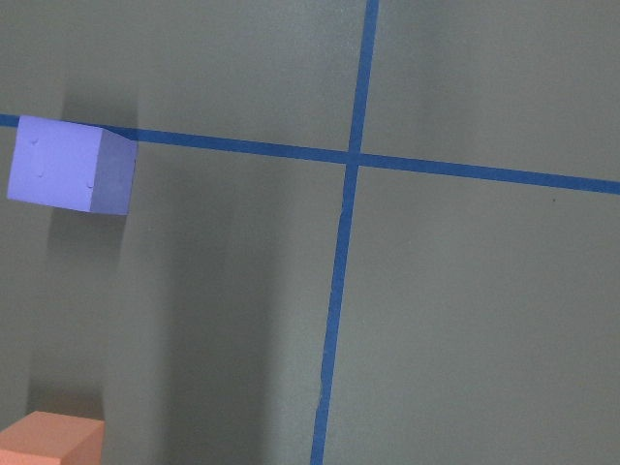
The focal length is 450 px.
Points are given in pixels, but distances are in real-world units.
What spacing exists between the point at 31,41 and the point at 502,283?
0.442 m

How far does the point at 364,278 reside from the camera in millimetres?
368

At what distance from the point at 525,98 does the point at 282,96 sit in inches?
7.82

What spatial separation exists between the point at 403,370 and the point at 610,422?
0.569 ft

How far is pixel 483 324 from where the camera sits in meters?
0.365

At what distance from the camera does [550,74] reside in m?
0.363

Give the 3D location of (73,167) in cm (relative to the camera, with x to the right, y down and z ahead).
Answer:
(-16.7, -4.5, 31.4)

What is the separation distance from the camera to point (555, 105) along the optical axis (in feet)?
1.192

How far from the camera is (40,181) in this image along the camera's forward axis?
0.315 m

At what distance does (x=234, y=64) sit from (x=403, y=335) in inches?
10.38

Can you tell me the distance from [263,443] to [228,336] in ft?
0.304

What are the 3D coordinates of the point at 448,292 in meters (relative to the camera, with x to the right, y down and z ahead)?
(0.113, 0.050, 0.366)

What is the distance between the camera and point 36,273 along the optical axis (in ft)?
1.231

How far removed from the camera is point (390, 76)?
1.204ft

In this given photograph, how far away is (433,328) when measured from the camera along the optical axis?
1.200 feet

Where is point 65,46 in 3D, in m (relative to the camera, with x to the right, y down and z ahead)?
(-0.206, -0.156, 0.375)

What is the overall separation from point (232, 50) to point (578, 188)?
306 mm

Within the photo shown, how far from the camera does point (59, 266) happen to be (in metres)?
0.375

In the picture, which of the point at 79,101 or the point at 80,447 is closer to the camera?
the point at 80,447

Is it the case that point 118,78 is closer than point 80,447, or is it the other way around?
point 80,447
